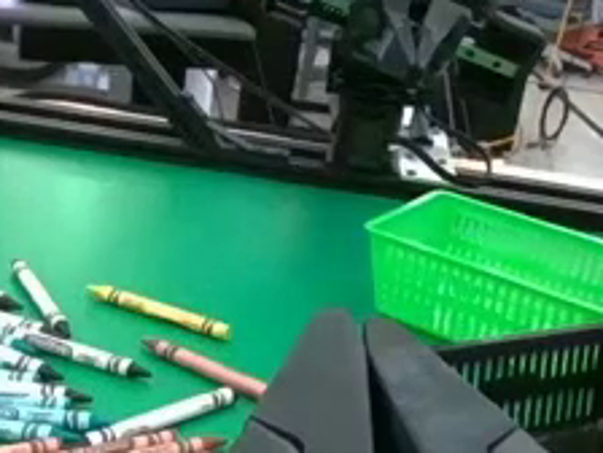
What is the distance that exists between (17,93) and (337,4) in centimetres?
39.4

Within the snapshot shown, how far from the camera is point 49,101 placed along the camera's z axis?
86.2cm

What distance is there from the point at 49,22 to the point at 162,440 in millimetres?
648

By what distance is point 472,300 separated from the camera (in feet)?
1.618

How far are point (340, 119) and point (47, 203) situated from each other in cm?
26.4

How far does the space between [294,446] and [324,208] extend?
641 mm

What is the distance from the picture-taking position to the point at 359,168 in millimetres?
769

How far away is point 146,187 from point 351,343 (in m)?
0.619

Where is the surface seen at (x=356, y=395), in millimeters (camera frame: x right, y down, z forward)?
(5, 16, 83)

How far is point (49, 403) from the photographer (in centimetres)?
38.1

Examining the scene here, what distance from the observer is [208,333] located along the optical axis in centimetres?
48.6

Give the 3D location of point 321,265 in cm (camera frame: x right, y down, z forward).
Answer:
(1.3, 2.6, 60.1)

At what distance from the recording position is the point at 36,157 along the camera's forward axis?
731 mm

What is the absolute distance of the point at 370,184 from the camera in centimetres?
77.0

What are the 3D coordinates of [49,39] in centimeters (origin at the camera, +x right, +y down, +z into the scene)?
(-26.2, -19.5, 89.7)

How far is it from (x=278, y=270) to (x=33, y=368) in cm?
20.8

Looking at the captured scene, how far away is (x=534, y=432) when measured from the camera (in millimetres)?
426

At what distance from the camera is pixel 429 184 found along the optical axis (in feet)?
2.523
